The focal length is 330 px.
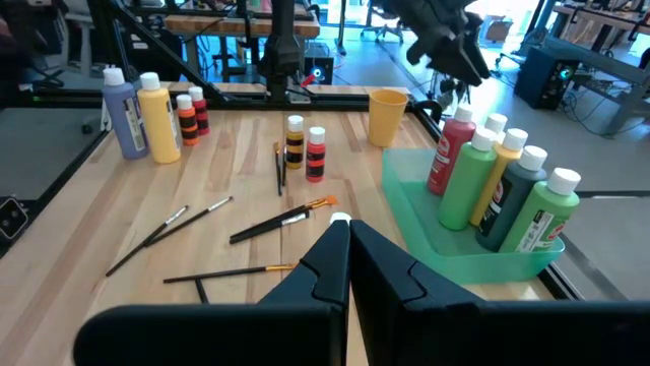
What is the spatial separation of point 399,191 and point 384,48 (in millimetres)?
4249

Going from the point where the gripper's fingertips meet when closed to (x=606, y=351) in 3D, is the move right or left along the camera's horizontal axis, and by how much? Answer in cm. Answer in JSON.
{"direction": "right", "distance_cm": 2.0}

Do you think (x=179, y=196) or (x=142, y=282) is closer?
(x=142, y=282)

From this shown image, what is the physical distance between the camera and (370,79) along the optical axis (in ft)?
10.634

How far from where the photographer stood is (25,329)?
0.343 metres

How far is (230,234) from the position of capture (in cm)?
48.0

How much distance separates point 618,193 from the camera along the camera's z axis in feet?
6.691

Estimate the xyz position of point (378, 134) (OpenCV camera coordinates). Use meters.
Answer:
(0.121, -0.097, 0.704)

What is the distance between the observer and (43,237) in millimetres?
450

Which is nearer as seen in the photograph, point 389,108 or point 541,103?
point 389,108

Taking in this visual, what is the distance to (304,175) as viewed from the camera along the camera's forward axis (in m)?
0.617

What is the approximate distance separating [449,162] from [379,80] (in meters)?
2.896

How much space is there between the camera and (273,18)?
715 mm

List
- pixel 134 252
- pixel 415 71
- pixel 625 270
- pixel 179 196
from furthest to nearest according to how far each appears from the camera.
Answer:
pixel 415 71
pixel 625 270
pixel 179 196
pixel 134 252

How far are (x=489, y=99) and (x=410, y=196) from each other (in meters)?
3.126

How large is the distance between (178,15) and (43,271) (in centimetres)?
155.5

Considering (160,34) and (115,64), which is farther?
(160,34)

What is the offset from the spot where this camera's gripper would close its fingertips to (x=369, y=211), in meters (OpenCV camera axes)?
(0.068, 0.034, 0.432)

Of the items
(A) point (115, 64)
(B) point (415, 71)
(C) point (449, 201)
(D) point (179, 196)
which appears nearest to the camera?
(C) point (449, 201)

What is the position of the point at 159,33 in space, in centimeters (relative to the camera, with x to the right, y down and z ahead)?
(-82.9, -75.4, 166.9)

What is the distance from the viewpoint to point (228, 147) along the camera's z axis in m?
0.676

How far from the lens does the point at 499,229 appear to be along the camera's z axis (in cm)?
45.8

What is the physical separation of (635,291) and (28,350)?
208.3cm

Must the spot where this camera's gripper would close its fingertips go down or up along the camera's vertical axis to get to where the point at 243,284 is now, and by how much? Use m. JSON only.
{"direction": "down", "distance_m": 0.111}

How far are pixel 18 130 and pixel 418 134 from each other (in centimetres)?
271.6

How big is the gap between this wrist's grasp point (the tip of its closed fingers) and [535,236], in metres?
0.388

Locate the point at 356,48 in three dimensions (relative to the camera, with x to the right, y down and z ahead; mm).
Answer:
(458, -1704, 4234)
